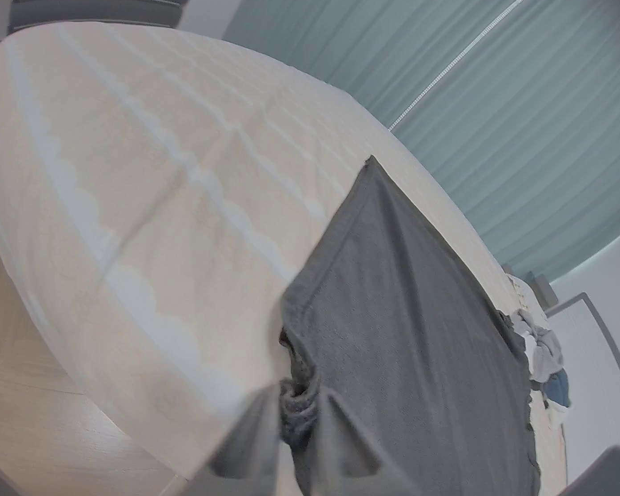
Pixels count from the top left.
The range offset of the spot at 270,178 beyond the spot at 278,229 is 3.1 centimetres.
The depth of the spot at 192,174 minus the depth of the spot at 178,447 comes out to 7.2 centimetres.
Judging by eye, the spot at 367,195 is 27.2 centimetres from the camera.
